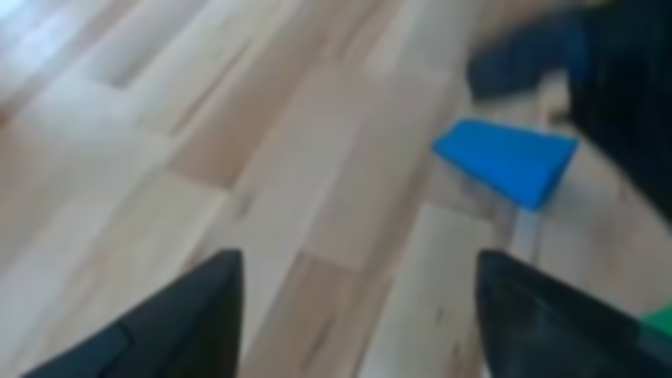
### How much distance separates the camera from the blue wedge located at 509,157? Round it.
Depth: 28 cm.

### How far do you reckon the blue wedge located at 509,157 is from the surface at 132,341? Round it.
Approximately 23 cm.

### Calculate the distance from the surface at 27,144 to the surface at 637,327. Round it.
The distance is about 30 cm.

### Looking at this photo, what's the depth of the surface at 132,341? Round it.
About 7 cm.

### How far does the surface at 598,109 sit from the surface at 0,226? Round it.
~25 cm

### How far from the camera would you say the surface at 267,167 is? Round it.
The surface at 267,167 sits about 29 cm away.

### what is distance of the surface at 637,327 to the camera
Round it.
Maybe 8 cm.

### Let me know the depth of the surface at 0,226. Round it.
26 cm, roughly.

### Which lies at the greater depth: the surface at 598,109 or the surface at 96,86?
The surface at 96,86 lies farther out.

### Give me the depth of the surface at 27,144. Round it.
It's roughly 29 cm from the lens.

